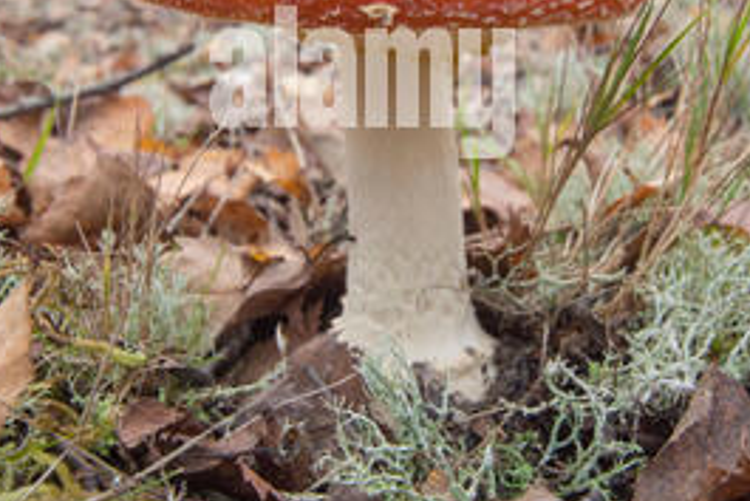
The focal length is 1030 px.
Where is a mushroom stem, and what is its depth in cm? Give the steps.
Pixel: (411, 253)
Endpoints: (428, 69), (454, 392)
Span in pixels = sqrt((454 - 428)^2 + (392 - 69)^2) = 324 px
True span: about 8.2 cm
Depth = focal length * true span / span in pixels = 1030 * 8.2 / 324 = 26.1 cm
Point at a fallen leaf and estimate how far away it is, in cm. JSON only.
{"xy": [666, 499], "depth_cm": 19.5}
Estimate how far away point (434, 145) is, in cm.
26.1
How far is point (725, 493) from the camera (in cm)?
19.5
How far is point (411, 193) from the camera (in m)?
0.261
